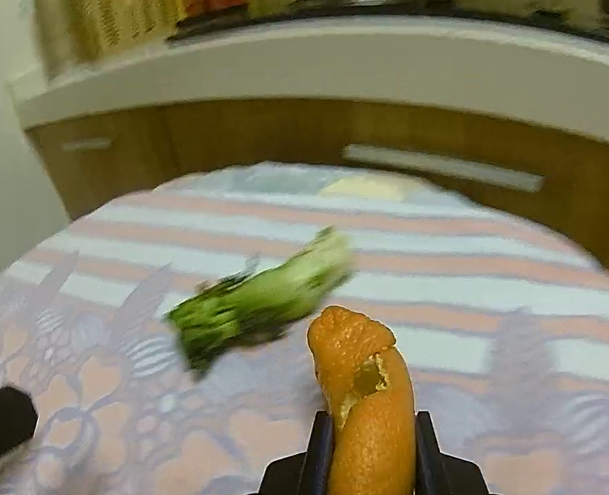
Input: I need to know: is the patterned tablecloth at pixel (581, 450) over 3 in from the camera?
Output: Yes
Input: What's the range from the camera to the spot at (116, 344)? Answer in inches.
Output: About 8.3 in.
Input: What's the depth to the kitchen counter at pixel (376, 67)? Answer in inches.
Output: That's 10.3 in.
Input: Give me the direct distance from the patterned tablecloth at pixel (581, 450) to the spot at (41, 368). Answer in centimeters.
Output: approx 27.6 cm
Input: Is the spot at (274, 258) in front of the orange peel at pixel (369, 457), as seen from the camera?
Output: No
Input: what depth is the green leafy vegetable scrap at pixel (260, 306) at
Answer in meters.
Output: Estimated at 0.186 m.
